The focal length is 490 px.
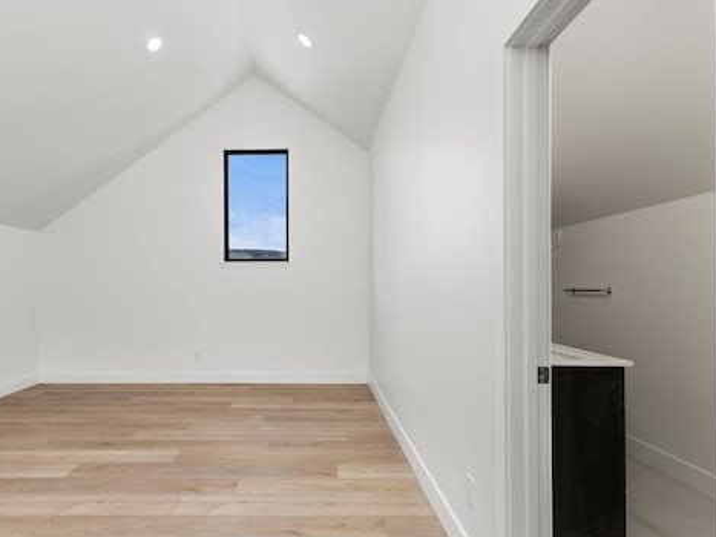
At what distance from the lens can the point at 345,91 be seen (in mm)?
3942

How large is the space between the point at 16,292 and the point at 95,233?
94 centimetres

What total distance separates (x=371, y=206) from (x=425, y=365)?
8.93 feet

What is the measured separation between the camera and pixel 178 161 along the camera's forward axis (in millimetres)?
5023

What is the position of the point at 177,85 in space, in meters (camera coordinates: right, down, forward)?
(-1.53, -1.54, 4.05)

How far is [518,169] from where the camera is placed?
4.90 ft

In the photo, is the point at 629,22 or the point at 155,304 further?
the point at 155,304

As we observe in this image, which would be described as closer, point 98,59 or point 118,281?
point 98,59

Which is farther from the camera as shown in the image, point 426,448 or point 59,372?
point 59,372

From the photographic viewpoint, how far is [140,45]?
3252mm

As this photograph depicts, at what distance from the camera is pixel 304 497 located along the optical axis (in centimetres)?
230

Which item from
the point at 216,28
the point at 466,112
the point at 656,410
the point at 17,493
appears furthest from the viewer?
the point at 216,28

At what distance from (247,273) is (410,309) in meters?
2.64

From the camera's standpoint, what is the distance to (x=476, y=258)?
173cm

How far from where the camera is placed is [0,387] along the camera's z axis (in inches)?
163

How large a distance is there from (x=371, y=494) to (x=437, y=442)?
47 centimetres

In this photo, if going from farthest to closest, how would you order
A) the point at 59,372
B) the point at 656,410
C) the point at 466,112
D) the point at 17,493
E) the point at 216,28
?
the point at 59,372 → the point at 216,28 → the point at 656,410 → the point at 17,493 → the point at 466,112

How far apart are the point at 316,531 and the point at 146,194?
4.08 meters

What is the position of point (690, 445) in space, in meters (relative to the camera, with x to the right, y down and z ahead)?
(1.65, 0.89, 2.60)

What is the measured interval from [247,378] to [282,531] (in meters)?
3.13

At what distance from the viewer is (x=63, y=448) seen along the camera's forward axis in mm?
2879

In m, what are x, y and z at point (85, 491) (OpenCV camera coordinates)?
(-1.37, 1.12, 2.27)

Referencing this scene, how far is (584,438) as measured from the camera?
188 cm
